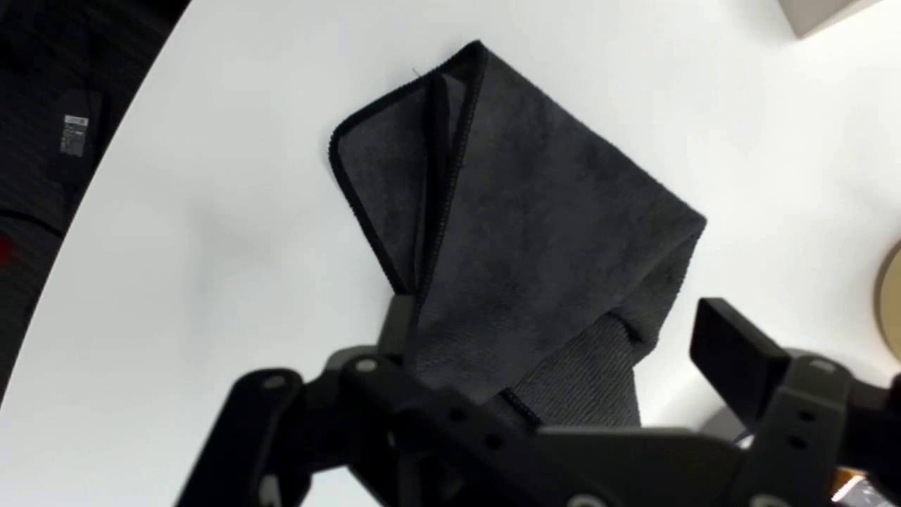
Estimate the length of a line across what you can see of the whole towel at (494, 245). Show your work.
Real size ~ 21.3 cm
Endpoints: (339, 126), (641, 358)
Apparent size = sqrt((641 - 339)**2 + (358 - 126)**2) = 381 px
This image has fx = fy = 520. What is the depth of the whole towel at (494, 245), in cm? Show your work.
Distance from the camera = focal length * real size / apparent size = 520 * 21.3 / 381 = 29.1 cm
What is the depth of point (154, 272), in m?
0.305
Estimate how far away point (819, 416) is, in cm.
9.0
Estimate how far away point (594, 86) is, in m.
0.287
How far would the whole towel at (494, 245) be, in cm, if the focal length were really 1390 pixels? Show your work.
Distance from the camera = focal length * real size / apparent size = 1390 * 21.3 / 381 = 77.7 cm
